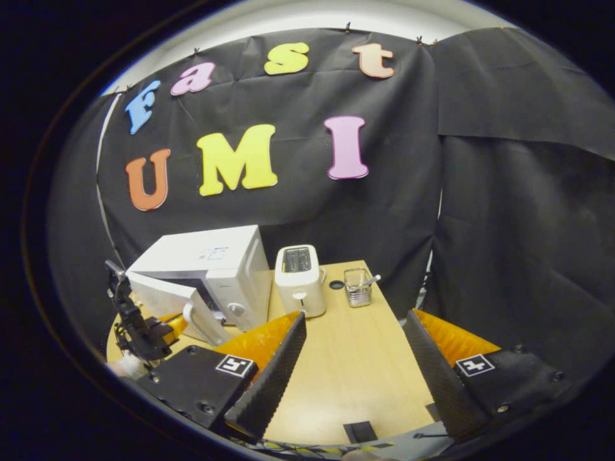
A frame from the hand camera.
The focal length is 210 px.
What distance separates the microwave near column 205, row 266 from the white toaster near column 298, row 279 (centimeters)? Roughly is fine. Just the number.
24
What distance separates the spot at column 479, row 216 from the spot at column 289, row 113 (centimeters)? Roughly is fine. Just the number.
91
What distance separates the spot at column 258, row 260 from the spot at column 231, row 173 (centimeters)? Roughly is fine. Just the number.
46
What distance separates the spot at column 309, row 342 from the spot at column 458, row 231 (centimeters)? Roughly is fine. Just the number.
80
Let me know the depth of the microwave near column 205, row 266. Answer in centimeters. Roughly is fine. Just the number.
44
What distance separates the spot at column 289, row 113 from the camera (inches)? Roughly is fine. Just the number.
29
